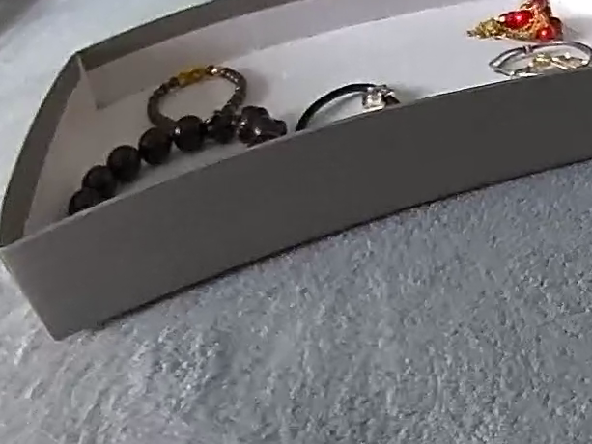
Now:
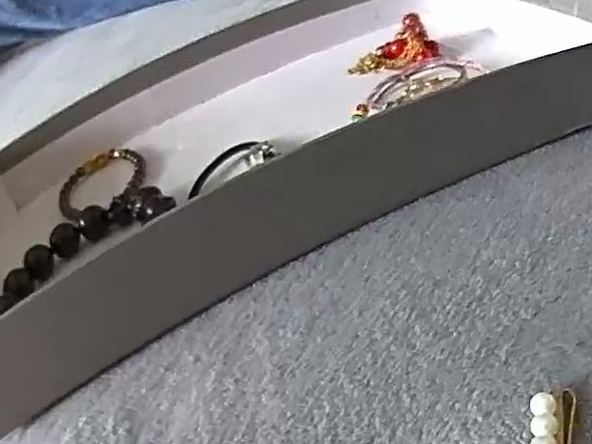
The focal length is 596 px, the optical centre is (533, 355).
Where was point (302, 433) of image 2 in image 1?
[420, 383]
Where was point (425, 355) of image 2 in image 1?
[556, 325]
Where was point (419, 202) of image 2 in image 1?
[546, 174]
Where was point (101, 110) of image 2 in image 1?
[202, 25]
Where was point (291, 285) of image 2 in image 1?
[411, 232]
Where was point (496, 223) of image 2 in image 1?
out of view
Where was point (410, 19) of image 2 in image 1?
out of view
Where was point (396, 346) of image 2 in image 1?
[526, 311]
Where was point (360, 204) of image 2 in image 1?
[492, 164]
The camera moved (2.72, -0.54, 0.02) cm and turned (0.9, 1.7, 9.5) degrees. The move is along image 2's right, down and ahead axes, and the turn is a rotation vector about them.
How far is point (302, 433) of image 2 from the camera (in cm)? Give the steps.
In image 1: (420, 383)
Lens distortion: too large to triangulate
Depth ~ 13.3 cm
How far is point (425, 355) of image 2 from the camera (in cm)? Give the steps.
In image 1: (556, 325)
Lens distortion: small
Without the rotation = (556, 325) rotated by (-0.9, -1.7, -9.5) degrees = (534, 332)
Disparity in x = 534 - 425 = 109 px
Pixels from centre = 534 - 533 = 1 px
Depth = (focal length * move right - pixels from centre * move ahead) / disparity = (596 * 2.72 - 1 * 0.02) / 109 = (1621.12 - 0.02) / 109 = 1621.1 / 109 = 14.9 cm
